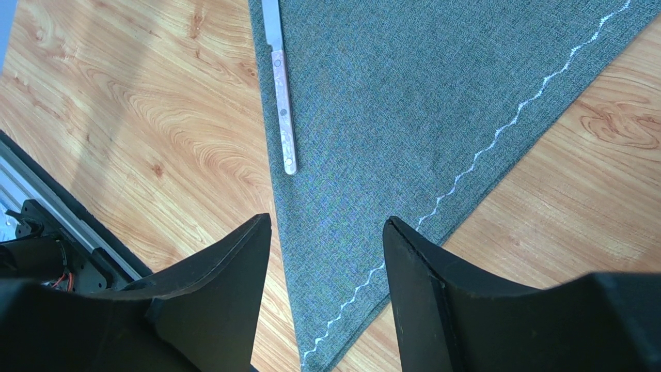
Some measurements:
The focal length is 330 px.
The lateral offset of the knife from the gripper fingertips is 36 mm to the left.
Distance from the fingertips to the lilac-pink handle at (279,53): 217 mm.
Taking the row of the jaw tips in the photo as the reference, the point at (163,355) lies below it.
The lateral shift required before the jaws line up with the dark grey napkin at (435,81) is 87 mm to the right.
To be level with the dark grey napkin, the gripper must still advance 149 mm.
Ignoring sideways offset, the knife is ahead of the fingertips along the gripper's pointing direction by 140 mm.
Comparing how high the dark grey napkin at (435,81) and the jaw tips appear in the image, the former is higher.
